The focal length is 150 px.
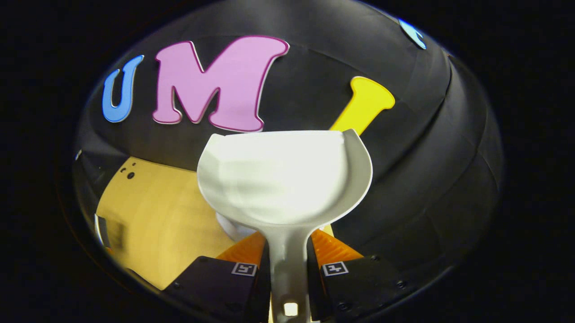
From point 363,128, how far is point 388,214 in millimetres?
426

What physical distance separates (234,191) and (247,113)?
0.203m

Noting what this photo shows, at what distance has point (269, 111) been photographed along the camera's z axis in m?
0.288

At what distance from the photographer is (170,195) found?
12.16 inches

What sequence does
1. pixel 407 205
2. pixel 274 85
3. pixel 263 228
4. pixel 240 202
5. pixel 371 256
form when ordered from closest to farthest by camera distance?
1. pixel 371 256
2. pixel 263 228
3. pixel 240 202
4. pixel 274 85
5. pixel 407 205

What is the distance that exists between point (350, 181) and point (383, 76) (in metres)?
0.287

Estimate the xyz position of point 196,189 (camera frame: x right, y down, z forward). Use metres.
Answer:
(-0.273, 0.084, 0.359)

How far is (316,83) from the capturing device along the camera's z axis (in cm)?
24.2

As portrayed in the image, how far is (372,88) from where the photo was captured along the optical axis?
0.779ft

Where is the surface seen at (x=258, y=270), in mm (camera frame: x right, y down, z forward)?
(-18, 73, 63)

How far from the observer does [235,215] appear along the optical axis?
0.132 meters

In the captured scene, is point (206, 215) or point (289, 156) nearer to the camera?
point (289, 156)

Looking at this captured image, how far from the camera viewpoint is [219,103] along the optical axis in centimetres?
25.9

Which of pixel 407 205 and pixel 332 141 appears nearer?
pixel 332 141

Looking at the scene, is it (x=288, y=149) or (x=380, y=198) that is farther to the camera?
(x=380, y=198)

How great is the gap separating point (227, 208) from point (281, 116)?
24.1cm

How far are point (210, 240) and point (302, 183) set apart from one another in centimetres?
28.3

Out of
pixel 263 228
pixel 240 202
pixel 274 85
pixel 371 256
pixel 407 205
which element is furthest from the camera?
pixel 407 205

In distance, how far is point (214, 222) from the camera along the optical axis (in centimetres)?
30.5

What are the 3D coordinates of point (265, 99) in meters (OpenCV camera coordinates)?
(-0.047, -0.153, 0.264)

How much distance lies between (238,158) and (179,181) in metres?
0.329

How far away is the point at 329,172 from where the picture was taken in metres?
0.175

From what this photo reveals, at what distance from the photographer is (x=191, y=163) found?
0.381 meters
